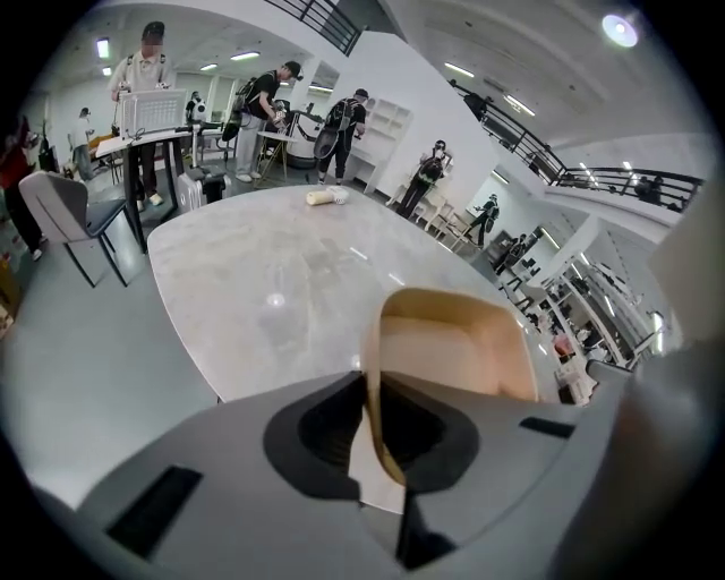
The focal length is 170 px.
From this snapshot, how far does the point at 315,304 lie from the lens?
0.207 m

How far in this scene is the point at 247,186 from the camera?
5.666 ft

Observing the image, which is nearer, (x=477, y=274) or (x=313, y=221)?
(x=313, y=221)

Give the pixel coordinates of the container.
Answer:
(458, 351)

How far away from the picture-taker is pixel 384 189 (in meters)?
3.548

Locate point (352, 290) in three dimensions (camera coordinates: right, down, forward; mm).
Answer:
(-16, 0, 249)

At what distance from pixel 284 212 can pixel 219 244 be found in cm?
15.6

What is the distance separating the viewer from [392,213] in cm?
59.4

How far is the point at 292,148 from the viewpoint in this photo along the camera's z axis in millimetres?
2467

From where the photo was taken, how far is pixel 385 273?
12.35 inches

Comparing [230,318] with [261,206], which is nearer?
[230,318]

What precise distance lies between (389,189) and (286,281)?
4055 mm

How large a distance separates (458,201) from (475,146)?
1200mm

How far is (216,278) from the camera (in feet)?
0.548

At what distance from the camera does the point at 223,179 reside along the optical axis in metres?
0.644

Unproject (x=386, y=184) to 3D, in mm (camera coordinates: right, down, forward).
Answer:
(507, -2382, 3452)

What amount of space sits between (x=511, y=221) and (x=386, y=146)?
163.01 inches

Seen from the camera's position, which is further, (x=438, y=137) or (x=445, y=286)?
(x=438, y=137)
